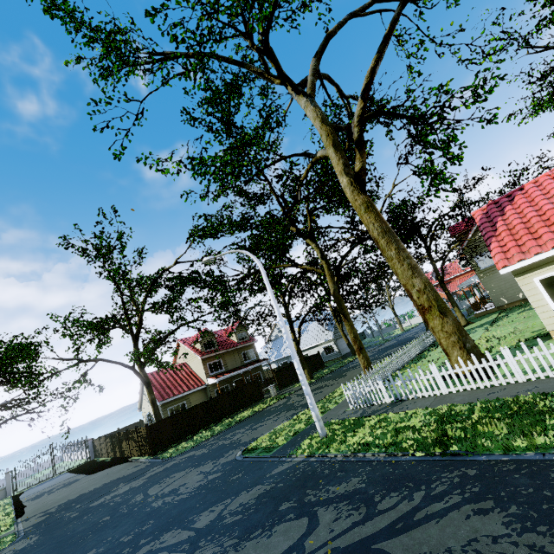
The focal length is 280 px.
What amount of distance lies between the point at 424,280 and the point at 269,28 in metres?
15.1

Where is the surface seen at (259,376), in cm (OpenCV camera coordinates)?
(-227, 1270, 3550)

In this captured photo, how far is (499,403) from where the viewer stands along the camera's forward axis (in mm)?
7605

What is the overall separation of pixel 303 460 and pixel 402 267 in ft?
27.7

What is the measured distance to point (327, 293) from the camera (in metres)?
25.7

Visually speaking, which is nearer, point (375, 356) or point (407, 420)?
point (407, 420)

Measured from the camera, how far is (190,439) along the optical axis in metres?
21.8

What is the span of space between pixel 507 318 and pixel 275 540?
73.4 ft

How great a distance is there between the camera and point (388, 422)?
9453 millimetres

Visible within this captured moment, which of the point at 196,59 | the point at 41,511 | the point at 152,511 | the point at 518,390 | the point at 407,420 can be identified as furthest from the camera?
the point at 41,511

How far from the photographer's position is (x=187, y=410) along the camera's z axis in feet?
77.2

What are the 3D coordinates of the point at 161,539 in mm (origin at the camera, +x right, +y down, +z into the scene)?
(-3178, 7224, 7617)

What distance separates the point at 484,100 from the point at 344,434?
60.1 ft

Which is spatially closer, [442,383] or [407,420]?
[407,420]

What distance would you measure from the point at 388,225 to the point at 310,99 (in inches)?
331

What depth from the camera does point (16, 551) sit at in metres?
11.2

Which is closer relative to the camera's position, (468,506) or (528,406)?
(468,506)

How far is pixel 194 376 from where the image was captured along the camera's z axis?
3200 cm

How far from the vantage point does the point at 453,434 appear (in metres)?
7.11

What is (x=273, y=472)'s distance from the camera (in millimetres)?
9281

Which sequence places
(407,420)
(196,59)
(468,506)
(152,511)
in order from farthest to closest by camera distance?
(196,59)
(152,511)
(407,420)
(468,506)

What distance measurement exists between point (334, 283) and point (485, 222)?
10.1m

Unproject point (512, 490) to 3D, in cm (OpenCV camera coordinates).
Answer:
(399, 363, 471)
